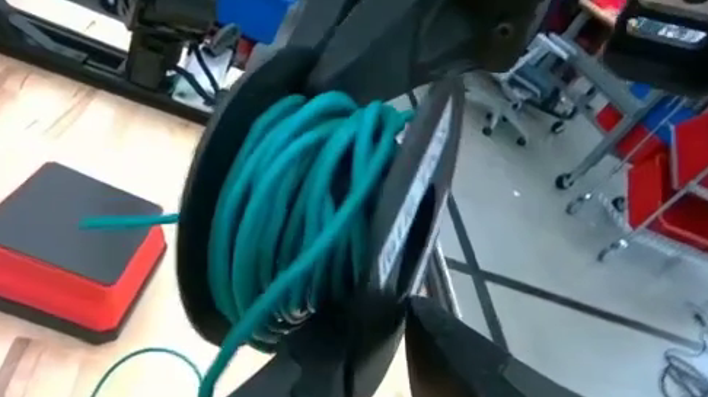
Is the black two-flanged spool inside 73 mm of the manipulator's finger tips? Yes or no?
yes
